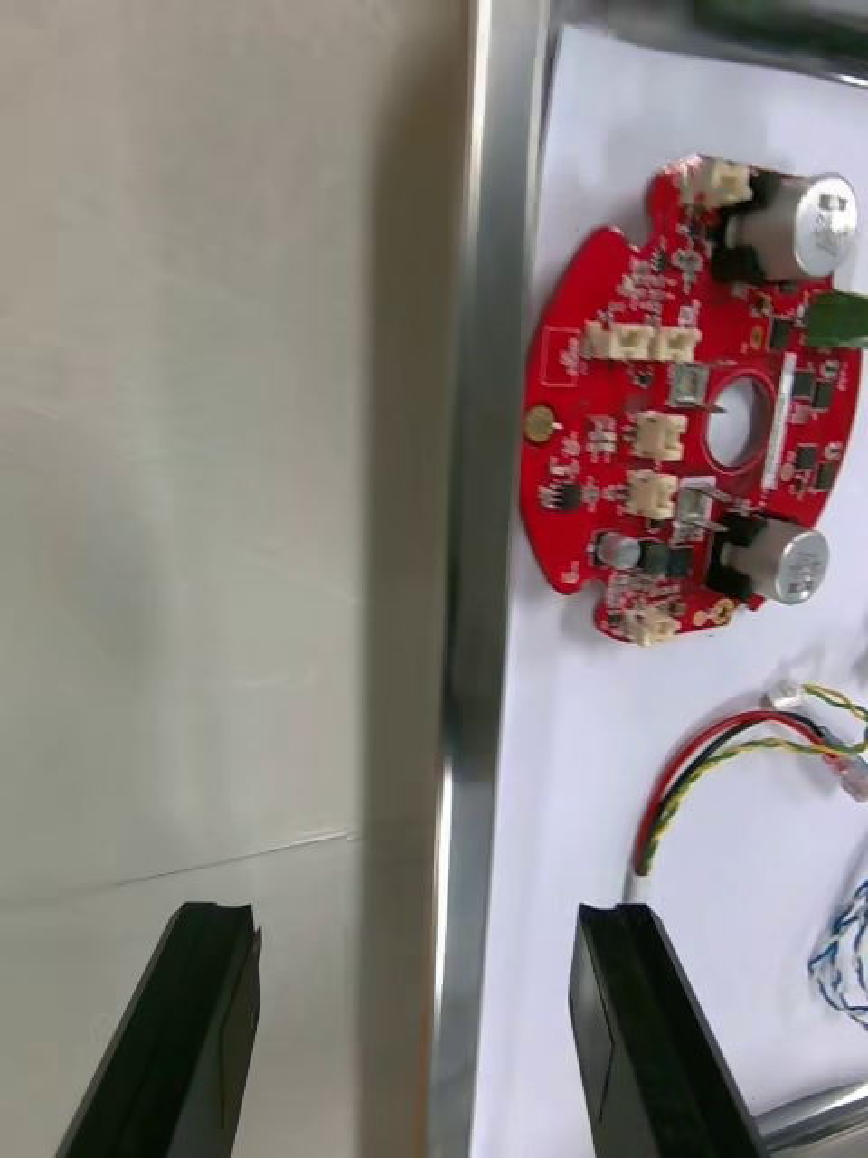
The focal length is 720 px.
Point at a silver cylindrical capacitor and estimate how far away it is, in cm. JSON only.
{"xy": [823, 223], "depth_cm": 12.6}
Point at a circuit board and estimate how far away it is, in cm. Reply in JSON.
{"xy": [624, 380], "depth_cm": 13.7}
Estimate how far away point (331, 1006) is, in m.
0.171
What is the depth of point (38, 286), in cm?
10.8
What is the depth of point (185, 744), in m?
0.138
